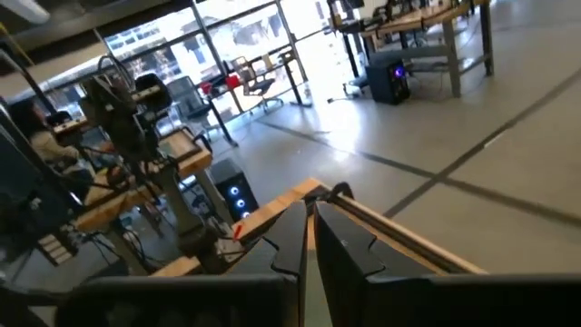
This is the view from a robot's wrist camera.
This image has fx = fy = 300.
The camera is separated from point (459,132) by 8 feet.
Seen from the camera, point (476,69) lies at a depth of 11 feet.
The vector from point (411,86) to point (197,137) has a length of 10 feet.
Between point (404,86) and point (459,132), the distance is 4 feet.
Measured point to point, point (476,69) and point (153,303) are 14 feet apart.
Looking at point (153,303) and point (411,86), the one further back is point (411,86).
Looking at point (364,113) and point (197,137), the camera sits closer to point (197,137).
